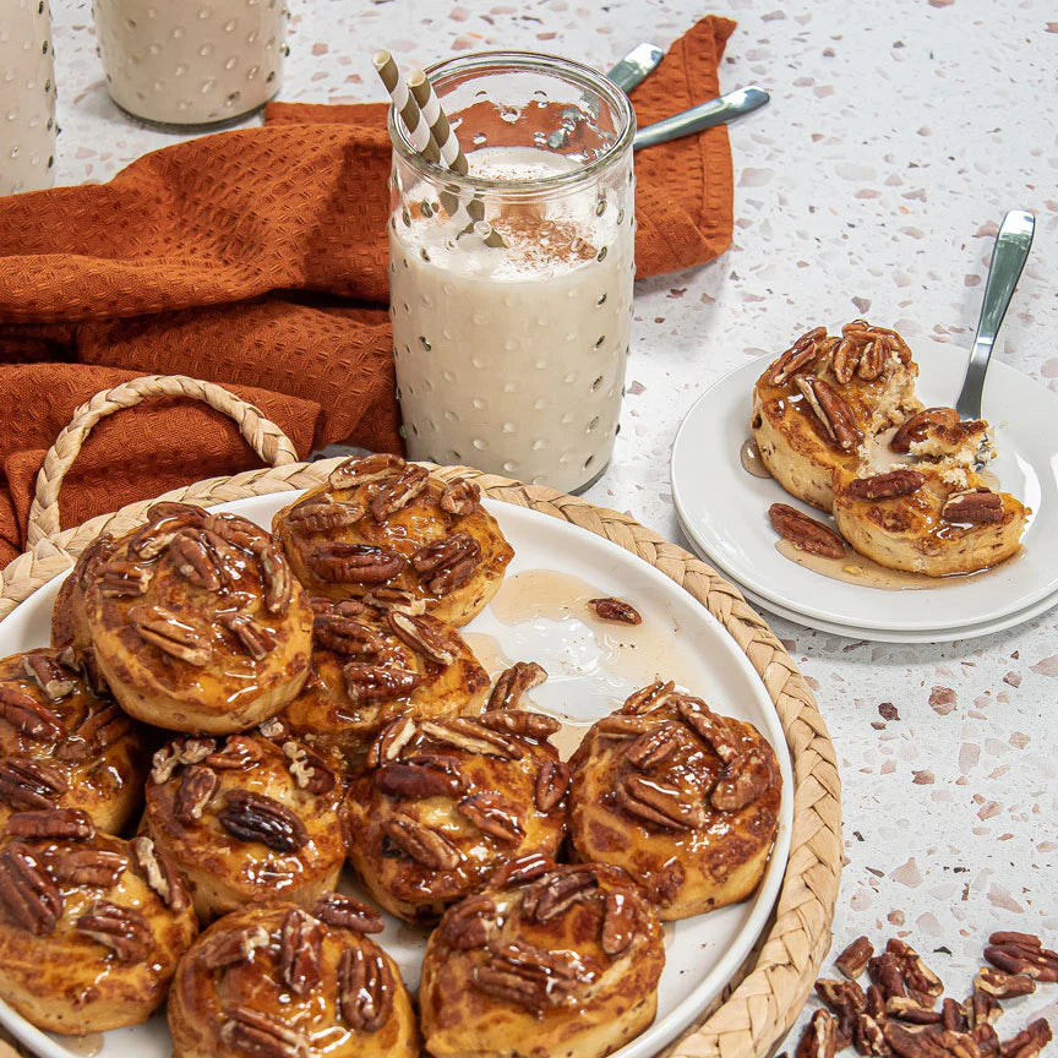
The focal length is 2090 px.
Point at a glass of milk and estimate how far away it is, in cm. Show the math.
Location: (521, 287)
Edges: (506, 474), (524, 55)
Span in pixels = √((524 − 506)² + (474 − 55)²) = 419 px
Actual span ≈ 13.3 cm
Depth = focal length × actual span ÷ span in pixels = 2090 × 13.3 ÷ 419 = 66.3 cm
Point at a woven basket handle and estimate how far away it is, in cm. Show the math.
Location: (131, 397)
Edges: (41, 468), (251, 404)
Span in pixels = √((251 − 41)² + (468 − 404)²) = 220 px
Actual span ≈ 7.2 cm
Depth = focal length × actual span ÷ span in pixels = 2090 × 7.2 ÷ 220 = 68.4 cm
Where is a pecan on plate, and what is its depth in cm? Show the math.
Location: (354, 562)
Edges: (305, 559), (405, 566)
Span in pixels = √((405 − 305)² + (566 − 559)²) = 100 px
Actual span ≈ 2.9 cm
Depth = focal length × actual span ÷ span in pixels = 2090 × 2.9 ÷ 100 = 60.6 cm
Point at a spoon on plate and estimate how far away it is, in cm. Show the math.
Location: (994, 303)
Edges: (965, 420), (1021, 210)
Span in pixels = √((1021 − 965)² + (420 − 210)²) = 217 px
Actual span ≈ 7.8 cm
Depth = focal length × actual span ÷ span in pixels = 2090 × 7.8 ÷ 217 = 75.1 cm
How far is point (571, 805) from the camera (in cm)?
55.6
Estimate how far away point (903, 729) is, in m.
0.64
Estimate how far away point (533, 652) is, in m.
0.62
